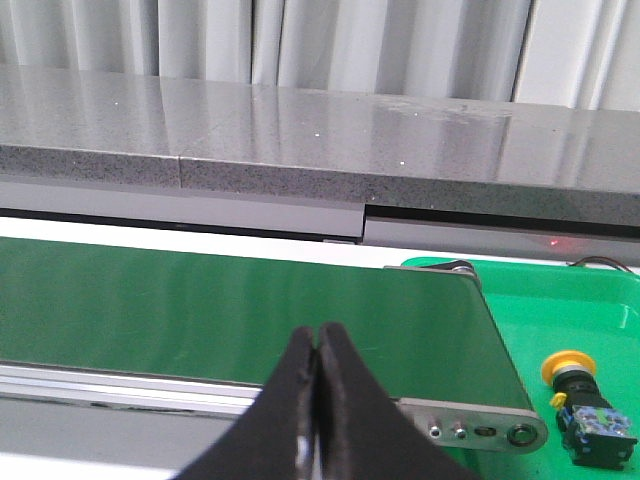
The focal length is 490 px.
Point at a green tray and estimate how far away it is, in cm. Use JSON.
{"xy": [589, 310], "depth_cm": 49.5}
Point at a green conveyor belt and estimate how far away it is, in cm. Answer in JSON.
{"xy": [241, 310], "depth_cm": 34.3}
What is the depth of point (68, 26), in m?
1.107
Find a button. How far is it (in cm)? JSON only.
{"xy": [577, 390], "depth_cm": 34.8}
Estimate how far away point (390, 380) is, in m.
0.286
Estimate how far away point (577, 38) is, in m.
1.047
